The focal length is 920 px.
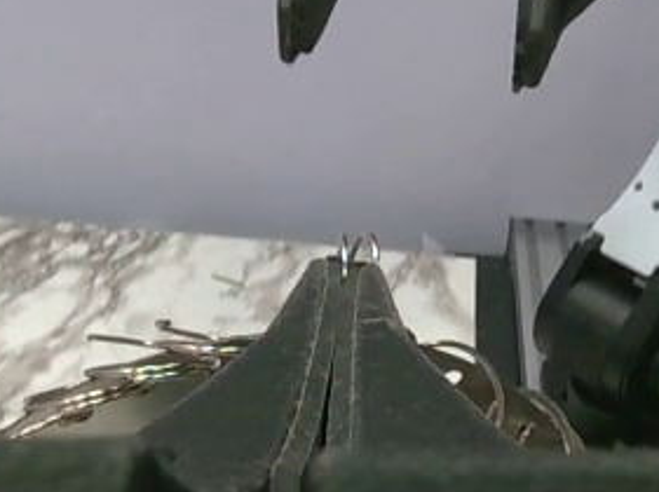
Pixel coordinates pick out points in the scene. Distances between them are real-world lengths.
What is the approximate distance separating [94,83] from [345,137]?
0.748ft

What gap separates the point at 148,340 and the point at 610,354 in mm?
348

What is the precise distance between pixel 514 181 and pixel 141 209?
1.144 feet

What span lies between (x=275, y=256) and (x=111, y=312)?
148mm

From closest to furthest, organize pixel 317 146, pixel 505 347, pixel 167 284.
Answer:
1. pixel 505 347
2. pixel 167 284
3. pixel 317 146

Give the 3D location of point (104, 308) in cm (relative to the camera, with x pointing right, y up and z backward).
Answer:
(-17.2, -4.7, -72.4)

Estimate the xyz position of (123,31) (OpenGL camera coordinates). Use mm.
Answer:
(-177, 186, -791)

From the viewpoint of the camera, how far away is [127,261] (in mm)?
782

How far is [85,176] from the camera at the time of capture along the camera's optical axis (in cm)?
87.0

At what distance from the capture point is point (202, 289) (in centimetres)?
74.8

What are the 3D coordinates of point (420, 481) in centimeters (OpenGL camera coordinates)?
(0.3, -0.8, -3.4)

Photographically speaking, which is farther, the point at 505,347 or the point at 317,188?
the point at 317,188

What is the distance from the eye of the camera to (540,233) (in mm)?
824

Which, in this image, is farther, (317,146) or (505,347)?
(317,146)

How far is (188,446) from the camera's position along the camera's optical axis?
3.09 inches

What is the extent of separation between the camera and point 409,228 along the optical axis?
0.848 m

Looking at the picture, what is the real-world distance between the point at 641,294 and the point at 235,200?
459 millimetres

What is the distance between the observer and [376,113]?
2.608ft

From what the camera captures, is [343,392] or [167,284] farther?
[167,284]

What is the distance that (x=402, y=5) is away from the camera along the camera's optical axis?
2.438 feet

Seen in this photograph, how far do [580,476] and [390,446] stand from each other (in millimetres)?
46

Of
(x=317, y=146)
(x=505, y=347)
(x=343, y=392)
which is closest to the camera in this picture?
(x=343, y=392)

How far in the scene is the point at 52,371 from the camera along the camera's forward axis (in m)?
0.659
